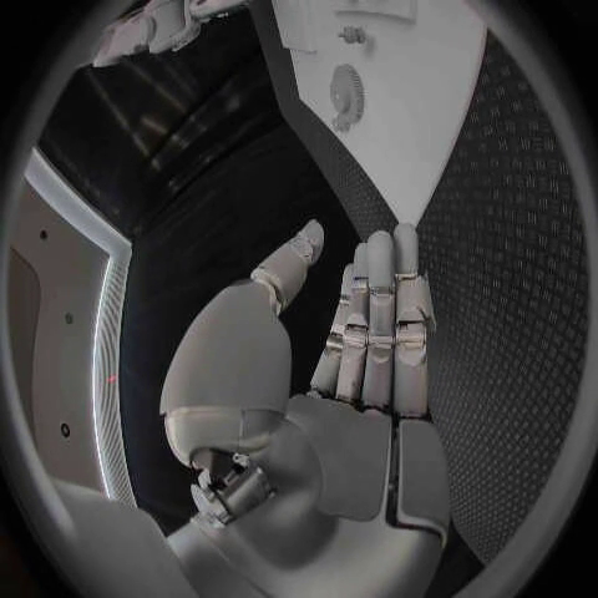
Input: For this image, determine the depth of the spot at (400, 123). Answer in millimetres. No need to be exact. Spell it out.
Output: One hundred five millimetres.
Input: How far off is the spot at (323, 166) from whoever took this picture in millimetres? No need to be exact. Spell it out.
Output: Three hundred thirty-nine millimetres.
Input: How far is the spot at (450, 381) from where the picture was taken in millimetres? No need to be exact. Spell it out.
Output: One hundred forty-seven millimetres.
